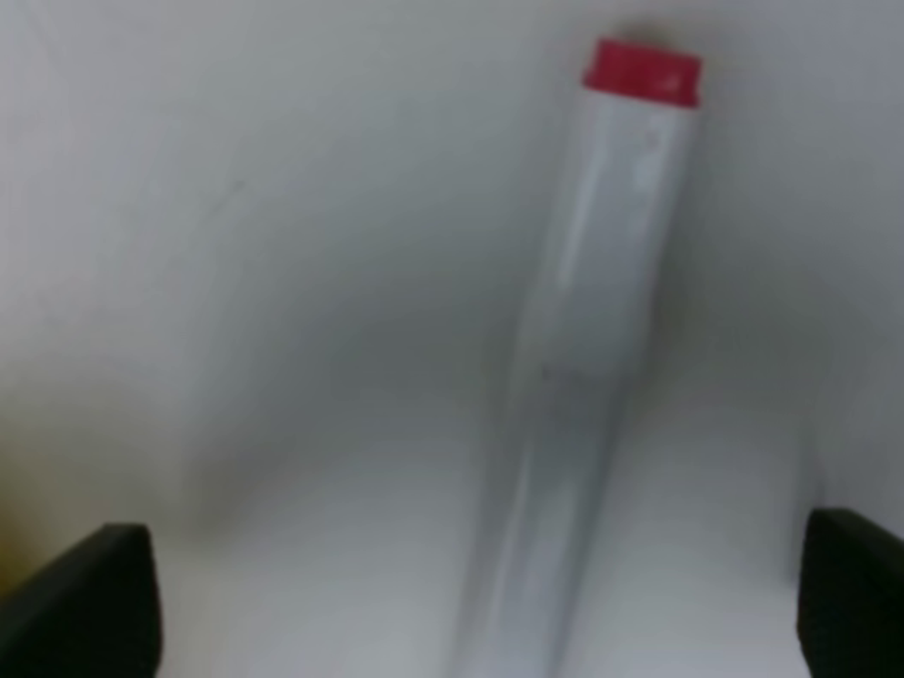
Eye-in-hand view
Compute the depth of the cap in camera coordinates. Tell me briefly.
Around 0.108 m.
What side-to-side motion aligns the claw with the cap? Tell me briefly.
Something like 0.021 m right.
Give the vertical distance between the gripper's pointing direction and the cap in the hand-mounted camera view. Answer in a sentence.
It's 0.064 m up.
